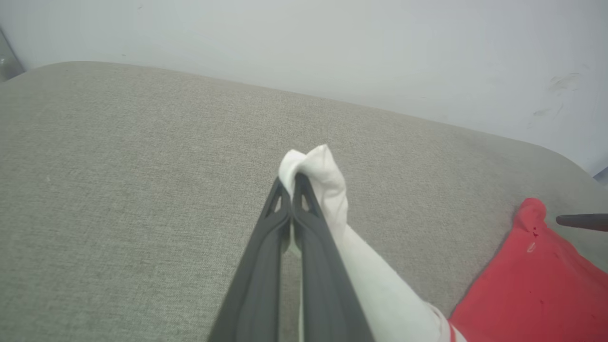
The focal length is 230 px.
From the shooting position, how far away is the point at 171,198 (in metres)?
0.205

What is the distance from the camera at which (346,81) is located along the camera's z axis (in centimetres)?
58.6

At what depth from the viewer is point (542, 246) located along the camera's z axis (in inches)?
9.54

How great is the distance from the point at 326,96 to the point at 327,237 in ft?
1.902

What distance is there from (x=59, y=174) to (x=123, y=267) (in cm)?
11.8

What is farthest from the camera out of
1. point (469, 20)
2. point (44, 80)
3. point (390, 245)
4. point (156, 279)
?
point (469, 20)

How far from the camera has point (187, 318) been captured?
148 mm

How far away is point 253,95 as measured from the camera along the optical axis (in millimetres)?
378

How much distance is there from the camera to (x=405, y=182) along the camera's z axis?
0.282 m

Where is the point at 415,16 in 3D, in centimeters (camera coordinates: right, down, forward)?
(23.9, -30.9, 48.5)

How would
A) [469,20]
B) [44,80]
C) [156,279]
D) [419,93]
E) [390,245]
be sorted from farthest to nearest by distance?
1. [419,93]
2. [469,20]
3. [44,80]
4. [390,245]
5. [156,279]

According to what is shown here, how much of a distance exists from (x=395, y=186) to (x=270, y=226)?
23.4 centimetres

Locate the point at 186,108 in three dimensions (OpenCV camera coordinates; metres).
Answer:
(-0.154, -0.073, 0.310)

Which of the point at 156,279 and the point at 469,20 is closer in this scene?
the point at 156,279

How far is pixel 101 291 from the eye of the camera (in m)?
0.147

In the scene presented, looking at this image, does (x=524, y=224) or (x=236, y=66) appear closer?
(x=524, y=224)

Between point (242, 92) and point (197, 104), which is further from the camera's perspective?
point (242, 92)

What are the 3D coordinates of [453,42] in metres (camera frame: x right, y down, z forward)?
(0.344, -0.272, 0.520)

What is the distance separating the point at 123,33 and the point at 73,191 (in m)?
0.498

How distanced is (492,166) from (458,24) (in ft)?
1.110

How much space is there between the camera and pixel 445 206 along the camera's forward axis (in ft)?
0.879

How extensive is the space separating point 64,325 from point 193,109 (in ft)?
0.809

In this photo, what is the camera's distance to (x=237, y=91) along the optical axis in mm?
378
